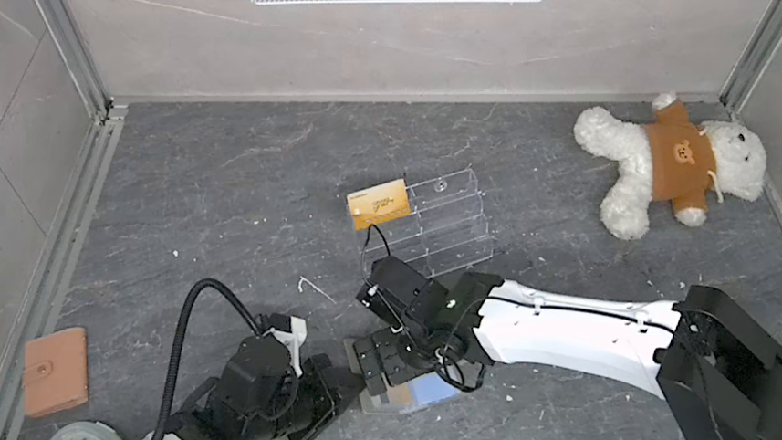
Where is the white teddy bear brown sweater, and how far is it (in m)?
(681, 165), 1.045 m
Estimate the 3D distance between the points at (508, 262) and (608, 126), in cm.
26.4
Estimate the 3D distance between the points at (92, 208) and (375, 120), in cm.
50.0
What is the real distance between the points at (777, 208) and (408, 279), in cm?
78.4
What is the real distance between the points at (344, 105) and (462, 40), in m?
0.244
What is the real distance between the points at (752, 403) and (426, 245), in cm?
55.8
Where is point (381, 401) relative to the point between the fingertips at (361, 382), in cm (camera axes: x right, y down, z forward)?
2.6, 2.3, -0.5
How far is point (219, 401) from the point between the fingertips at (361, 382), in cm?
22.6
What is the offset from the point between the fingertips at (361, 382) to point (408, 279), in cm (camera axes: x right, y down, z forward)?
5.5, -15.9, -15.4
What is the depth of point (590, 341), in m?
0.535
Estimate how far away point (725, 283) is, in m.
0.997
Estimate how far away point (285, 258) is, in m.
1.020
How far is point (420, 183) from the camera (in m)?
1.003
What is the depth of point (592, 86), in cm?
125.9
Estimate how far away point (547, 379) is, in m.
0.902
